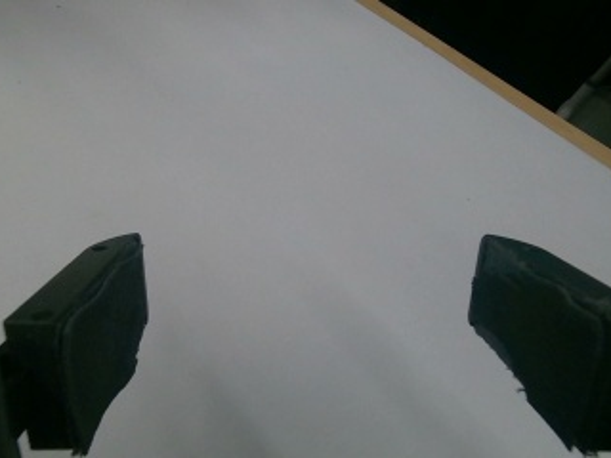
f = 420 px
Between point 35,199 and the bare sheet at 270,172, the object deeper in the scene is the bare sheet at 270,172.
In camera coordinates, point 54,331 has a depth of 5.8 cm.
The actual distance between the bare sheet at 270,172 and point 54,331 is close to 17.2 cm.
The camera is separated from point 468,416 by 16.8 cm.
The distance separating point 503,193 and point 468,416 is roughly 16.4 cm.
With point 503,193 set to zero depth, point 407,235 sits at -5.7 cm.
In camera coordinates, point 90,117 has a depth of 20.8 cm.
